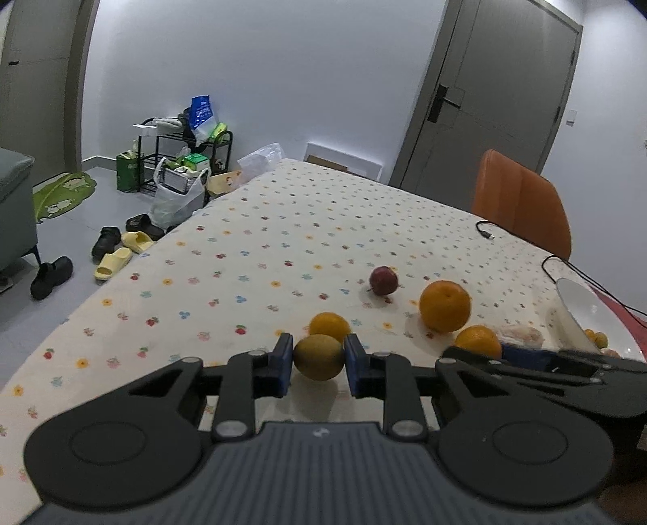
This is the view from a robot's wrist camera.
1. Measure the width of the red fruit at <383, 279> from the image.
Around 0.023 m across.
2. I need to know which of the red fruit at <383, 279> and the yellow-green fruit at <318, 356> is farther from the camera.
The red fruit is further away.
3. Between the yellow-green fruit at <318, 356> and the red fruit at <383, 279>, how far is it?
It's about 0.123 m.
